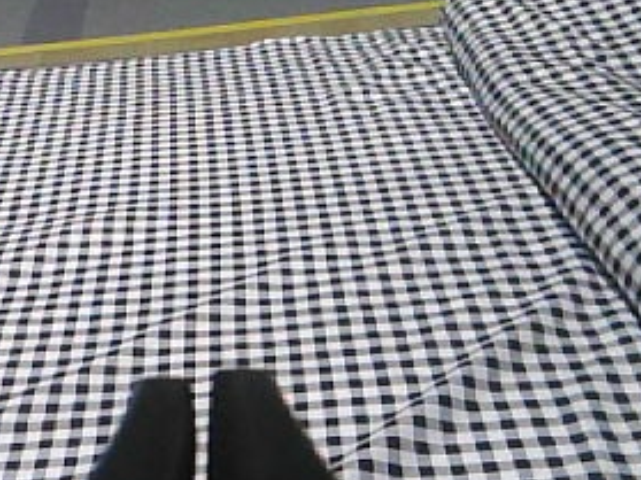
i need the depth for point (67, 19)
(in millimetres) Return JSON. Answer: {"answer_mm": 3102}
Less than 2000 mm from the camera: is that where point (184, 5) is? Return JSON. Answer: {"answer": false}
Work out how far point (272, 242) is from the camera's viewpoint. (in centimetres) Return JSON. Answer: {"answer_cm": 104.7}
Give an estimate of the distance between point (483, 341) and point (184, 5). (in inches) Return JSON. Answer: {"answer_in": 94.4}
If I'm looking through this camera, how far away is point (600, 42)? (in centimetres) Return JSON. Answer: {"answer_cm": 123.9}
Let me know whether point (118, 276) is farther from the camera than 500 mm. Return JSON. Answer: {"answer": true}
